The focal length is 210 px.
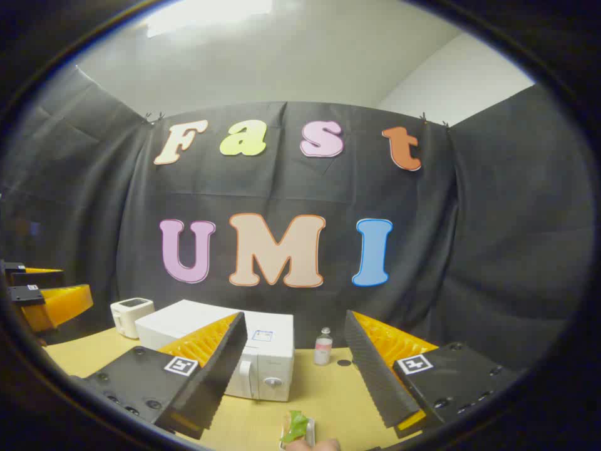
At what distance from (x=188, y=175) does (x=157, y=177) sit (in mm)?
187

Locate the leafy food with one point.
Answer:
[296,427]

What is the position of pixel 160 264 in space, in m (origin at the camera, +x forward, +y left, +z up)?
(0.706, 0.613, -0.188)

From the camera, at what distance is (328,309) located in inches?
28.58

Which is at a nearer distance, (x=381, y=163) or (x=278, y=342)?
(x=278, y=342)

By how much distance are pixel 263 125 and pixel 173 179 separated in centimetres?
50.0

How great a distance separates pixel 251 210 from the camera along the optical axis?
0.763 meters

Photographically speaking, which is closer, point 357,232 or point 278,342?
point 278,342

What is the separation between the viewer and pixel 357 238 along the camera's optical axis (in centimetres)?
75.8

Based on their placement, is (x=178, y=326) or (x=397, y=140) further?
(x=397, y=140)

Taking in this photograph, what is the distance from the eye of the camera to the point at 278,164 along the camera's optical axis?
0.792 meters

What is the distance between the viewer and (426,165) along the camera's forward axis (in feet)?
2.584

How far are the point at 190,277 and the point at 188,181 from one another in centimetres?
47.0

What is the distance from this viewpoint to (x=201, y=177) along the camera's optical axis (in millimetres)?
771

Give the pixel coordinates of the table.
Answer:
(333, 401)

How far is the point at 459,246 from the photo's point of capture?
0.713 metres

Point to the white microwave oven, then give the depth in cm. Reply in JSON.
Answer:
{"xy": [246, 360], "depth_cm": 36.1}

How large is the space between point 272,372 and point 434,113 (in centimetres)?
174.0

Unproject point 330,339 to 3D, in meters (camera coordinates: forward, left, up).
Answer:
(0.607, -0.109, -0.466)

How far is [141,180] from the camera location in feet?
2.461
